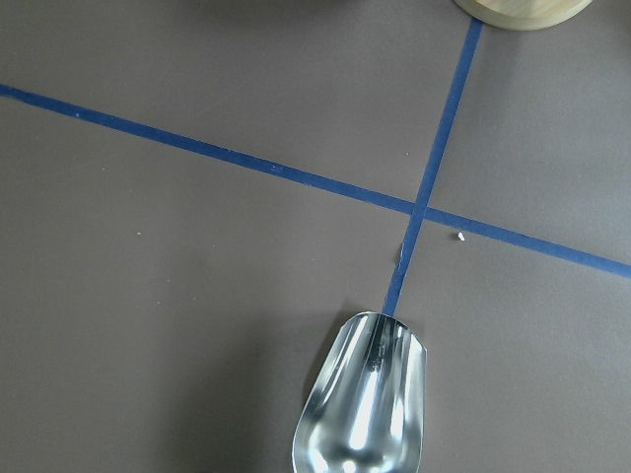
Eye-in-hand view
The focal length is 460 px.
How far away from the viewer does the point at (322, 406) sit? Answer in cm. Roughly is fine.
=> About 35 cm from the camera.
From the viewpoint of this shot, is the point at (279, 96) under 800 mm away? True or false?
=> true
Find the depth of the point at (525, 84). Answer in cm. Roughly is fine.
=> Depth: 36 cm.
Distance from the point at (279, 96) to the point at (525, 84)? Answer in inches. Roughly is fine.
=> 8 in
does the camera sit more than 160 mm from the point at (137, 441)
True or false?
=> true
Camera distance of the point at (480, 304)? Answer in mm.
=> Close to 372 mm.
